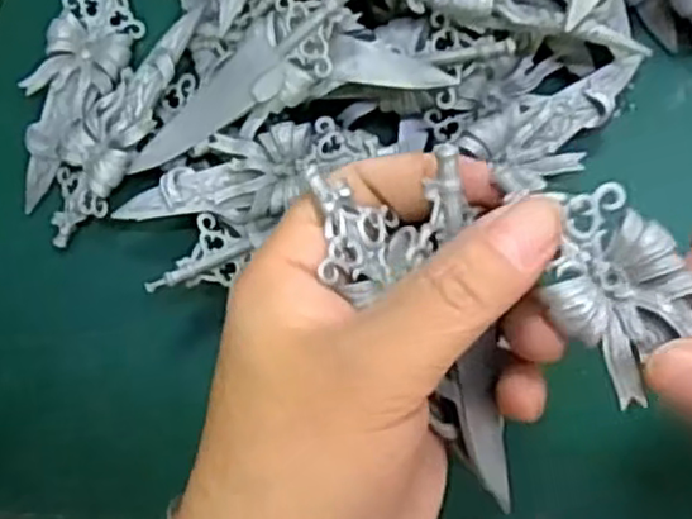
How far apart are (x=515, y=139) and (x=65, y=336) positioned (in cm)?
17.3

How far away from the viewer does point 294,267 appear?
0.710 feet

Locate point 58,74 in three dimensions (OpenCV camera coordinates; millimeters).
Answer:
(-107, -68, 321)

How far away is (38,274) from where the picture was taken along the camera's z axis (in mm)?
321

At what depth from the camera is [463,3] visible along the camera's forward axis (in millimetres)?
283

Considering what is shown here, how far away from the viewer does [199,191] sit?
0.983ft

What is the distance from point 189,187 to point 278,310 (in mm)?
105

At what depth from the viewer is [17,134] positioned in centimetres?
32.4

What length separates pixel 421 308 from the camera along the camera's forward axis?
0.191 m

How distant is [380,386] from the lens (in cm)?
18.8

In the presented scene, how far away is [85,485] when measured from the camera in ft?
1.018

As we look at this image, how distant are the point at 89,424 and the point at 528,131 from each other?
0.184m

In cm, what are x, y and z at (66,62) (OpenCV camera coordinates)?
(-10.4, -7.2, 32.1)

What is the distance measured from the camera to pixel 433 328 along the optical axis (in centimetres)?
19.2

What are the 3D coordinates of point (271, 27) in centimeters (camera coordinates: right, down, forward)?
(-2.6, -7.5, 29.4)
